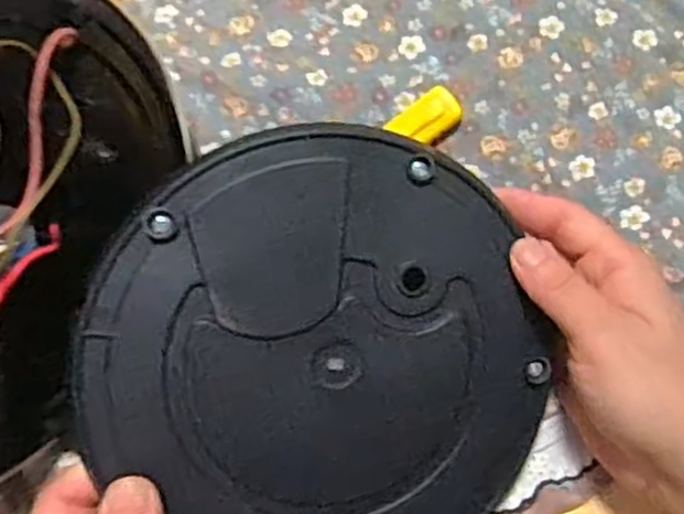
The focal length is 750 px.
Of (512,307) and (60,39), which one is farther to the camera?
(512,307)

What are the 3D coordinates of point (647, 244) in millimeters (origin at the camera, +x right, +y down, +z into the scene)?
(144, -6, 335)

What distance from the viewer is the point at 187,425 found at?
1.035 feet

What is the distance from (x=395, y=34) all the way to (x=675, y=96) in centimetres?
14.4

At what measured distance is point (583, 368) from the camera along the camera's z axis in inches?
11.42

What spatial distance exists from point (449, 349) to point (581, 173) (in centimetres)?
10.5

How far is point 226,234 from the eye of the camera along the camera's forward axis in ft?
1.024

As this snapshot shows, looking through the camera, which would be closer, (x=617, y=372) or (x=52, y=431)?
(x=617, y=372)

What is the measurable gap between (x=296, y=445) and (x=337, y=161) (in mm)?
115

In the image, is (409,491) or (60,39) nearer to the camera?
(60,39)

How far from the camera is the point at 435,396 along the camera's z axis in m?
0.329

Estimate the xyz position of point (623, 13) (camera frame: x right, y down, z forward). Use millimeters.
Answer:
(142, -123, 352)

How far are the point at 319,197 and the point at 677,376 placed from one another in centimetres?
16.0

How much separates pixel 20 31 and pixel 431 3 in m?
0.185

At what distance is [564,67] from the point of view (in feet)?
1.165

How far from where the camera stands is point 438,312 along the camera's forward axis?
324 mm

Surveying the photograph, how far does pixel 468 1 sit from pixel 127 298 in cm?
20.7

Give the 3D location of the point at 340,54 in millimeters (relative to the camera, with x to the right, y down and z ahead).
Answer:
(2, -102, 379)

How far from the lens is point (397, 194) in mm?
318

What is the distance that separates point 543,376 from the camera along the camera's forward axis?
0.332 metres

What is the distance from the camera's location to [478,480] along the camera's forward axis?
0.339m
